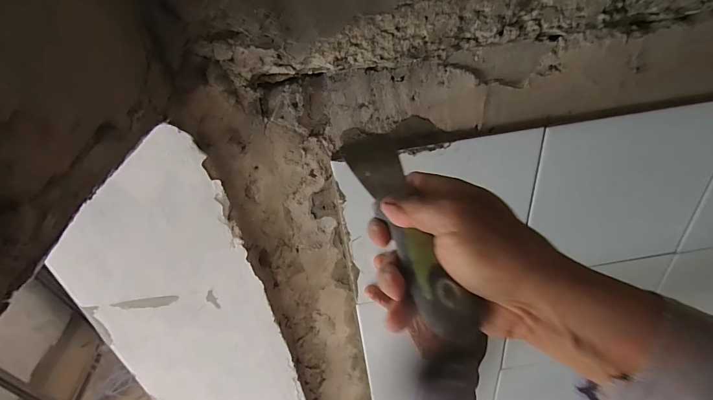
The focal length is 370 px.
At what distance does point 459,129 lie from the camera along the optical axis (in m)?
0.343

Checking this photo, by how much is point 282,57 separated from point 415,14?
109 millimetres

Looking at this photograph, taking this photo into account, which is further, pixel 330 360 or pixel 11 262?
pixel 330 360

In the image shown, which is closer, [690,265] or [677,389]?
[677,389]

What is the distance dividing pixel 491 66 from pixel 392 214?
0.579ft

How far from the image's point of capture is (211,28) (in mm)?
273

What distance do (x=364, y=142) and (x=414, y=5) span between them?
11.1 cm

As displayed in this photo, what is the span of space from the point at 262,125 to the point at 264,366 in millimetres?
312

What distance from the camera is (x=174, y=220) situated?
333mm

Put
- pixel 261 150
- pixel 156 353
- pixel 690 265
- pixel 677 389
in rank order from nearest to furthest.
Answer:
pixel 677 389
pixel 261 150
pixel 156 353
pixel 690 265

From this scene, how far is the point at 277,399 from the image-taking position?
0.511m

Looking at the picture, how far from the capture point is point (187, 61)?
284mm

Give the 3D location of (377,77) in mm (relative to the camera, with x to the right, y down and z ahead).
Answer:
(18, -103, 311)

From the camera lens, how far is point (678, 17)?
0.313 meters

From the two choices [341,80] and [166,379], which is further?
[166,379]

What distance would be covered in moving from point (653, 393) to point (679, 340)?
31mm

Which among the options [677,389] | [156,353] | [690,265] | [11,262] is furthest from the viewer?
[690,265]

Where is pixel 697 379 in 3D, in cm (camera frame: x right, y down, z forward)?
(15.3, 8.1, 16.6)

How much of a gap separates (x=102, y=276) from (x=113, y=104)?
0.224 m

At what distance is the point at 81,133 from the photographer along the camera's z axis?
171 mm

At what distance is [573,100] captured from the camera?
336mm

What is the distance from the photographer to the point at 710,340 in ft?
0.540

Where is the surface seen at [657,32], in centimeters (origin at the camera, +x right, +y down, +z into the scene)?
(25.4, -14.2, 31.2)
